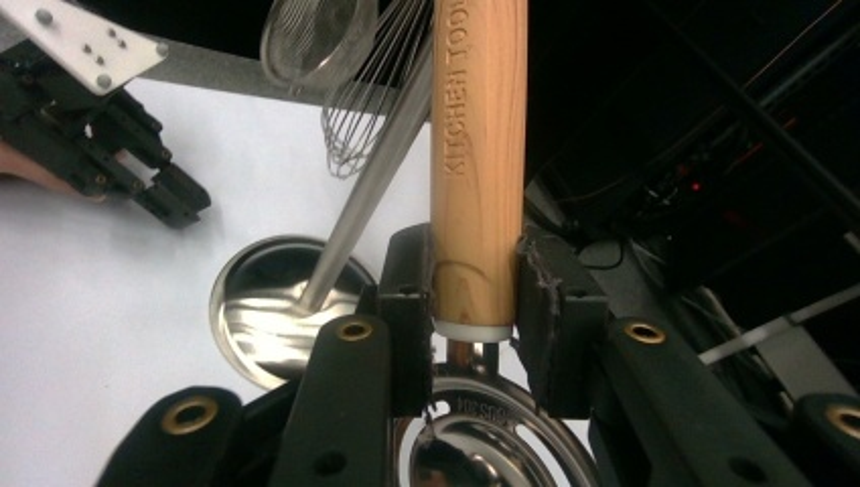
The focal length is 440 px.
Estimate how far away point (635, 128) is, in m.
1.432
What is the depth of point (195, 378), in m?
0.299
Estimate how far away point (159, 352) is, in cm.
29.8
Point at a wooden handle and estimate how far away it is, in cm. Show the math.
Position in the image: (481, 25)
Opposite edges: (433, 170), (522, 171)
Span in the image = √((522 - 433)² + (171 - 170)²) = 89 px
True span ≈ 1.9 cm
Depth = focal length × true span / span in the image = 440 × 1.9 / 89 = 9.4 cm
